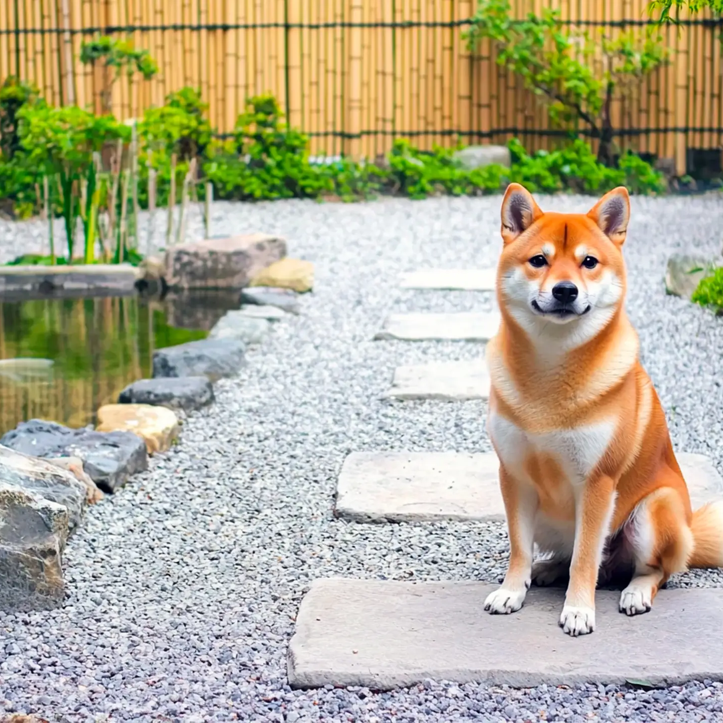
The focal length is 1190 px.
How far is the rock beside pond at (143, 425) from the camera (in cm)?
435.9
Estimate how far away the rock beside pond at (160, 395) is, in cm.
480.9
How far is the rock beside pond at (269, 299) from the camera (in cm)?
696.5
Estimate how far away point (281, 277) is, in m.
7.39
